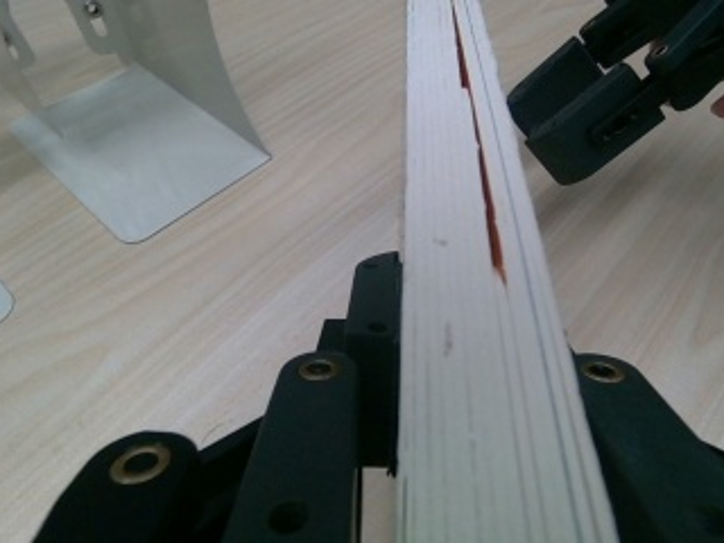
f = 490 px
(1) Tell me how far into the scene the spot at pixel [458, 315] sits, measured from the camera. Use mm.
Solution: 74 mm
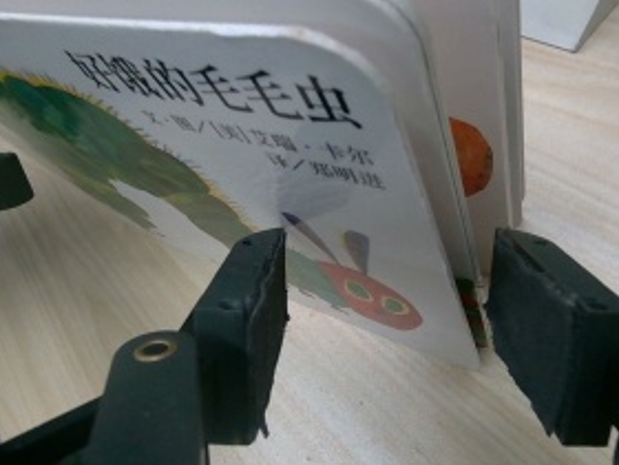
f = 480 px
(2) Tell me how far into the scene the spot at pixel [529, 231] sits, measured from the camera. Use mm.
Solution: 160 mm
